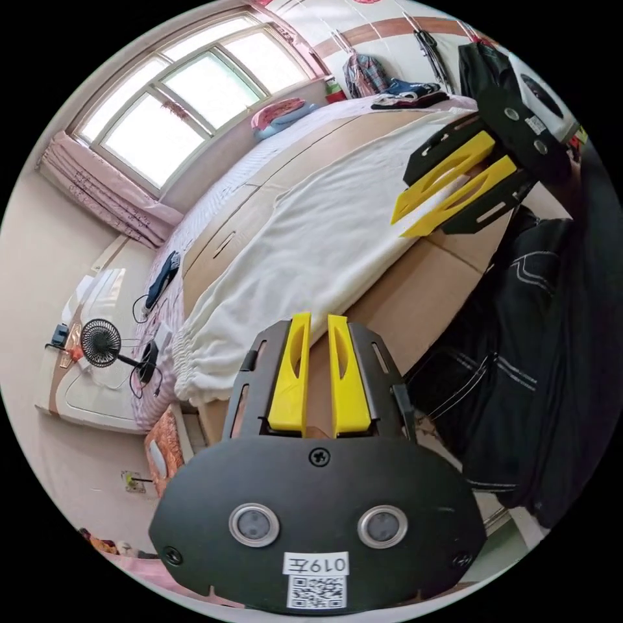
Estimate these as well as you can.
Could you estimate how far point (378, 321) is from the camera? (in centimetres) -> 28
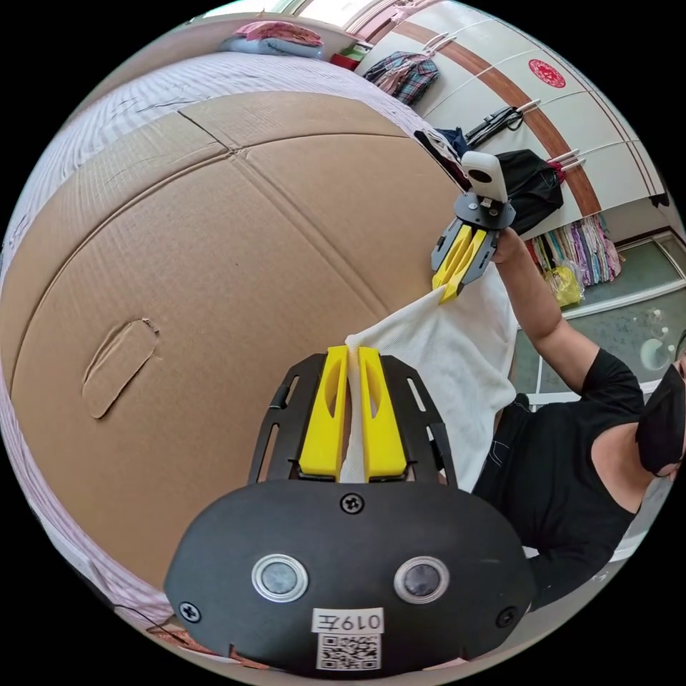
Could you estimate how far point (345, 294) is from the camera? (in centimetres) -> 29
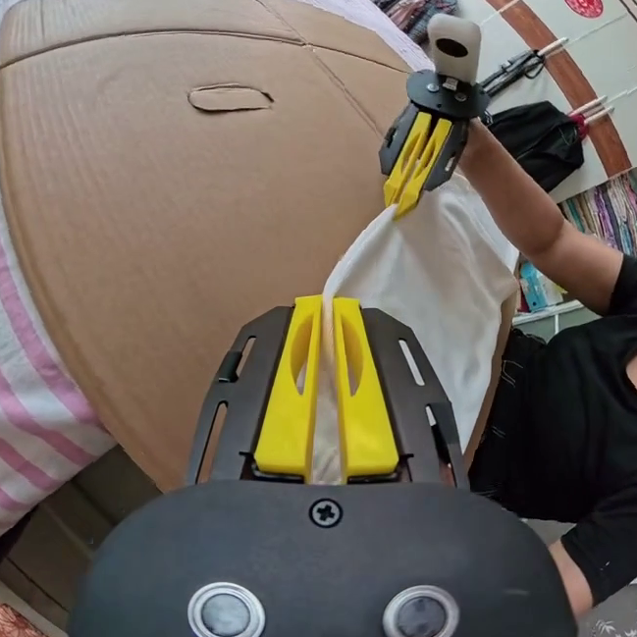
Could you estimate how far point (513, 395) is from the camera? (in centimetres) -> 64
